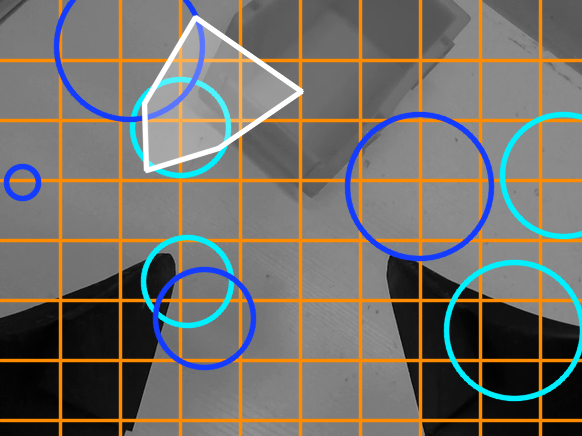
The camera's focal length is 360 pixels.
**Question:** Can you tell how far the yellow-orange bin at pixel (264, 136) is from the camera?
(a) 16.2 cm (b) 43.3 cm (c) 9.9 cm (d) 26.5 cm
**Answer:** (d) 26.5 cm

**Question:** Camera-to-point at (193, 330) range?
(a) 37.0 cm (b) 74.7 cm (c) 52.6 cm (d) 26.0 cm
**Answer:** (d) 26.0 cm

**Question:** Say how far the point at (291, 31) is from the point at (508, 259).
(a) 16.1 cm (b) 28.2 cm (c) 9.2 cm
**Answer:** (b) 28.2 cm

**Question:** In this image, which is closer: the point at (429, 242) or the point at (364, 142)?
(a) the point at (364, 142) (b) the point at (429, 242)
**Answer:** (a) the point at (364, 142)

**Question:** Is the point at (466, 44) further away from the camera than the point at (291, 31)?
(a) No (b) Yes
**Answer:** (b) Yes

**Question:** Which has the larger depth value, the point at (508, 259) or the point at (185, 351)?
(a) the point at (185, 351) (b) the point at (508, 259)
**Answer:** (b) the point at (508, 259)

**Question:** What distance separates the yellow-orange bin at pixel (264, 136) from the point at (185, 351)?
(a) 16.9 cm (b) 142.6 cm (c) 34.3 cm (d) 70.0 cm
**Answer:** (a) 16.9 cm

